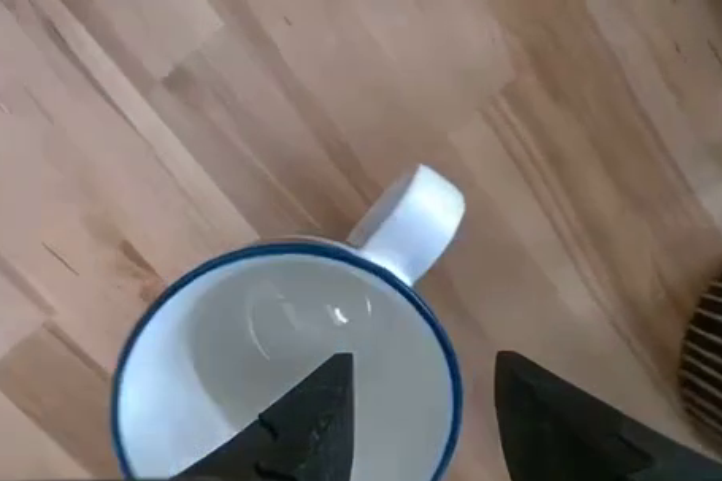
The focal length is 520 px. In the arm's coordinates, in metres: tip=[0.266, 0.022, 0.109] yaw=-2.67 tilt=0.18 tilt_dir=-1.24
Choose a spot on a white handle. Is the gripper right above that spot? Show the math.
White handle: pixel (400, 237)
Spot straight below the gripper: (398, 281)
Gap right in the picture ≈ -0.005 m
Gap up in the picture ≈ 0.027 m
Picture right, in the arm's axes = (cos(yaw), sin(yaw)) = (cos(-2.67), sin(-2.67)) = (-0.891, -0.454)
Picture up, in the arm's axes = (-sin(yaw), cos(yaw)) = (0.454, -0.891)
Move = gap right × picture right + gap up × picture up = -0.005 × (-0.891, -0.454) + 0.027 × (0.454, -0.891) = (0.017, -0.022) m
Target = tip + move = (0.266, 0.022) + (0.017, -0.022) = (0.283, 0.000) m
Distance to move = √(0.017² + (-0.022)²) = 0.028 m
Lined up (within 0.02 m)? 0.028 ≥ 0.02, so no
